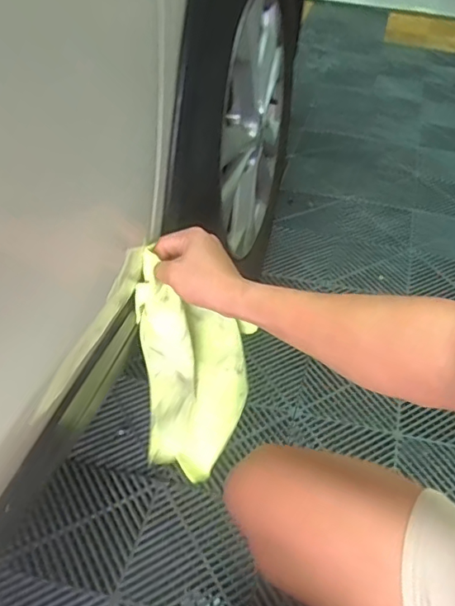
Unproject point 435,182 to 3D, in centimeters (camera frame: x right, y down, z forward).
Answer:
(62.5, -35.1, 155.2)

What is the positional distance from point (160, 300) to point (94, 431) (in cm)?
41.1

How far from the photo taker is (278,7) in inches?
40.02

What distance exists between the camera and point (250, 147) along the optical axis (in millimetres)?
1010

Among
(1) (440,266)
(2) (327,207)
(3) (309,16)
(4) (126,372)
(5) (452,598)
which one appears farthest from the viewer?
(3) (309,16)

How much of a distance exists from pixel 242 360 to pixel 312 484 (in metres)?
0.286

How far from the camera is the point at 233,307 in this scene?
0.543 m

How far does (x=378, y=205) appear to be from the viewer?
1.487 metres

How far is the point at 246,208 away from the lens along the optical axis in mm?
1076

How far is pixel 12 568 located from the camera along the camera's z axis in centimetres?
75.2

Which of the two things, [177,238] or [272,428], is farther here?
[272,428]

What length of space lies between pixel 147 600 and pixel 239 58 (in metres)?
0.832

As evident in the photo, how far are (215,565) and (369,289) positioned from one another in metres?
0.750

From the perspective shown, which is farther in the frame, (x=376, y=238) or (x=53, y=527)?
(x=376, y=238)

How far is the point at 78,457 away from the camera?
2.955 feet

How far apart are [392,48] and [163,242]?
224.8cm

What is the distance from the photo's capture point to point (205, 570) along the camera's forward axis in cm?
74.4

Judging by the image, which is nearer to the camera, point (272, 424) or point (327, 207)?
point (272, 424)

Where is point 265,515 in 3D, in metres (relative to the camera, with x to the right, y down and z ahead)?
(0.041, 0.230, 0.527)

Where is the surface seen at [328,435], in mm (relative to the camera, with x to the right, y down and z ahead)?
(187, 248, 916)

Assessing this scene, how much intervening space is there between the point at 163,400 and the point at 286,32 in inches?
31.20

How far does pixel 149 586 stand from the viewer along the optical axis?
2.396 feet

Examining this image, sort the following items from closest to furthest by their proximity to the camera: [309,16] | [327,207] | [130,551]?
[130,551]
[327,207]
[309,16]
